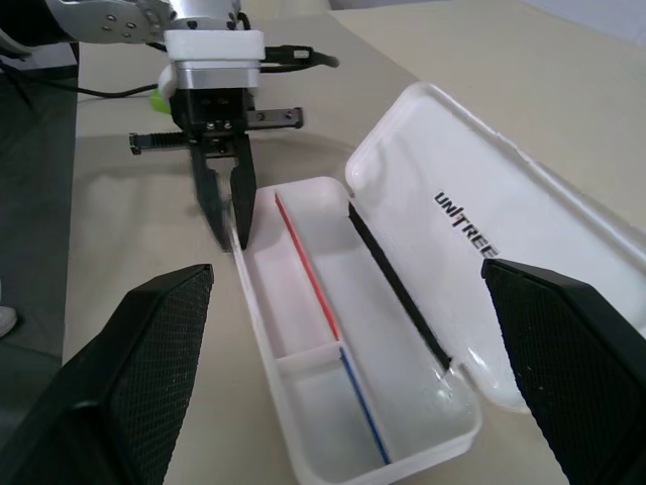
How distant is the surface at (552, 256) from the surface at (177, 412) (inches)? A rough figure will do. 7 in.
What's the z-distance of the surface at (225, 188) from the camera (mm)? 293 mm.
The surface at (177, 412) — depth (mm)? 77 mm.
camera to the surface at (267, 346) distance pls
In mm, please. 220 mm.
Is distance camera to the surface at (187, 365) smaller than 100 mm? Yes.
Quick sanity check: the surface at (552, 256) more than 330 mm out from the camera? No.
